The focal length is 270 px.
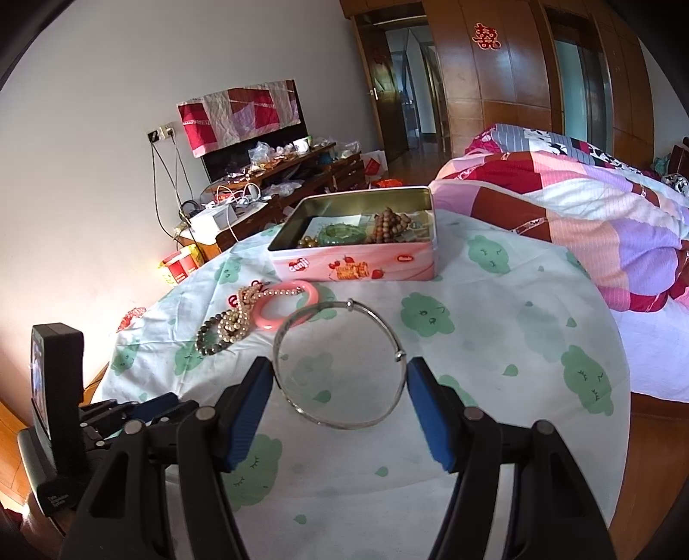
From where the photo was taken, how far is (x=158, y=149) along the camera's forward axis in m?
1.08

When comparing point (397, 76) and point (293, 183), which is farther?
point (397, 76)

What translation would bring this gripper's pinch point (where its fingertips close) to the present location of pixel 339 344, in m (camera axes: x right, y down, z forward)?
(0.002, 0.009, 0.107)

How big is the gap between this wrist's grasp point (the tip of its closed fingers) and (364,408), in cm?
7.4

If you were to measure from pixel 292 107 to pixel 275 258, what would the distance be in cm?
185.0

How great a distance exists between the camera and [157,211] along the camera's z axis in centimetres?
120.1

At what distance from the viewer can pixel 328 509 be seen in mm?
126

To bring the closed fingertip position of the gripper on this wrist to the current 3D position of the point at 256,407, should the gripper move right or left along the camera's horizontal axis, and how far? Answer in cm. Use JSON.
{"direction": "left", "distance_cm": 3.1}

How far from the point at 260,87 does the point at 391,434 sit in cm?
193.7

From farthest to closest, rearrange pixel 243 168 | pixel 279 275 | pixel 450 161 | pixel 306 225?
pixel 243 168, pixel 450 161, pixel 306 225, pixel 279 275

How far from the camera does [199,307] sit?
32.4 cm

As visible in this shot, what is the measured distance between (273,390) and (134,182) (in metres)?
1.51

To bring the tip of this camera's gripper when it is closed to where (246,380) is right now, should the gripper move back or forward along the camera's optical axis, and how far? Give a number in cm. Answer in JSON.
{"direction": "back", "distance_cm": 3.4}

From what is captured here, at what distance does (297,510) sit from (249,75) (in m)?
2.17

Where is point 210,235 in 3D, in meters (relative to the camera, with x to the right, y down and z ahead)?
(-0.597, -0.279, 1.138)

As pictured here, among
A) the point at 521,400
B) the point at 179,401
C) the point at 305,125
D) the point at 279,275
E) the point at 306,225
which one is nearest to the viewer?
the point at 521,400

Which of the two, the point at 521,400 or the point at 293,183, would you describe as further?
the point at 293,183

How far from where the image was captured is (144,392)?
222 mm

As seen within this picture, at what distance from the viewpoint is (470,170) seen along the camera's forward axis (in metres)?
0.70

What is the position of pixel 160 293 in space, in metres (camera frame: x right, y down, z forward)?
(-1.064, -0.003, 1.345)

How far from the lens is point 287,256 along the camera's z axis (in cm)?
30.3

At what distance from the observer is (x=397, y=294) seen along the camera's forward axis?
27.2cm

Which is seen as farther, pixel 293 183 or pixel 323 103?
pixel 323 103

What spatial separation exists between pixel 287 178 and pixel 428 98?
3.38 m

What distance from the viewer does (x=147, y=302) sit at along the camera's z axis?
4.217 ft

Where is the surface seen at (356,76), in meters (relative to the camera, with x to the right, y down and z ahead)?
(0.230, -2.432, 2.196)

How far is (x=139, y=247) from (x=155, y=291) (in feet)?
0.96
